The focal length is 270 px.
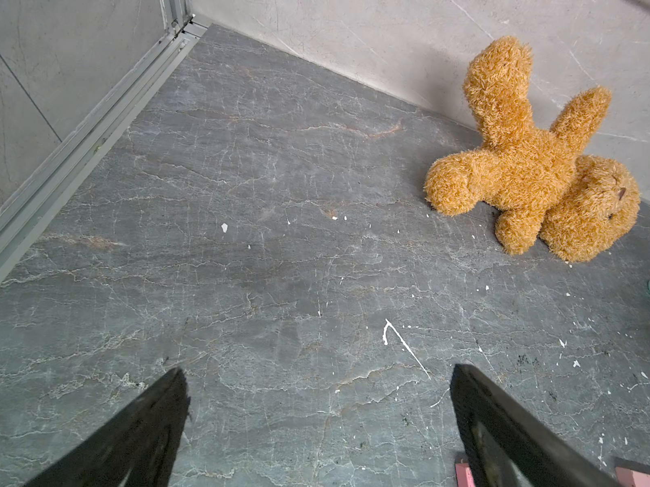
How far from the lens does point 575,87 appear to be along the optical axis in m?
0.432

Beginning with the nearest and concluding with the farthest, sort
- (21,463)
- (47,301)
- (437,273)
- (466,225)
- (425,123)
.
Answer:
(21,463)
(47,301)
(437,273)
(466,225)
(425,123)

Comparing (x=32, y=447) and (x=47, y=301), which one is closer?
(x=32, y=447)

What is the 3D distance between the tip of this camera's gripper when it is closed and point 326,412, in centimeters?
17.6

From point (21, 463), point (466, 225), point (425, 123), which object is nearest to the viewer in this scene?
point (21, 463)

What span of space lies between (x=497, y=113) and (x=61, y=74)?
0.524 meters

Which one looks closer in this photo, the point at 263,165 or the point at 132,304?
the point at 132,304

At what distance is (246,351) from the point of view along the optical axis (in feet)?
0.820

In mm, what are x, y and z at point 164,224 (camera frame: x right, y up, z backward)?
(-166, 19, -278)

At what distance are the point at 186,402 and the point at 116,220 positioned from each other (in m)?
0.244

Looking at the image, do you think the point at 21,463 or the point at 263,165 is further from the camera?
the point at 263,165

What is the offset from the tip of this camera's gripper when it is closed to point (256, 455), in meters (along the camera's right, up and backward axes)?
(-0.054, -0.110, -0.124)

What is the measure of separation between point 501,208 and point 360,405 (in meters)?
0.323

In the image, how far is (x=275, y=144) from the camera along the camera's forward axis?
35.9 centimetres

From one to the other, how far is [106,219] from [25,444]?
0.558ft

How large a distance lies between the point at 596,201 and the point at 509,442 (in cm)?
40.6

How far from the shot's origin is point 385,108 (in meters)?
0.451

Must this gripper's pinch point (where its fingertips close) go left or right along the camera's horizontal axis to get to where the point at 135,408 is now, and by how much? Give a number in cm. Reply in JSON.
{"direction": "left", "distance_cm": 5.1}

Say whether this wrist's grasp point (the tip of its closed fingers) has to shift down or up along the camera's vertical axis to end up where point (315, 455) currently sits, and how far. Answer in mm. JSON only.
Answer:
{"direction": "down", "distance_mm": 117}

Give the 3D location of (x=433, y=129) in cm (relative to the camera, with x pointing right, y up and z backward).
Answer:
(18.4, 18.2, -45.9)

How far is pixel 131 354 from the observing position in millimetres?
227

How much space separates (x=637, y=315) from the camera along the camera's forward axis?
393 mm

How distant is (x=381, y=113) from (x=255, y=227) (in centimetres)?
28.8

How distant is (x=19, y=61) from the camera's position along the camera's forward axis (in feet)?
0.848

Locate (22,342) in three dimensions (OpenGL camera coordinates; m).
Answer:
(-0.236, -0.072, -0.213)

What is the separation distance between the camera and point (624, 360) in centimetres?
35.3

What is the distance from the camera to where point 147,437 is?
3.05 inches
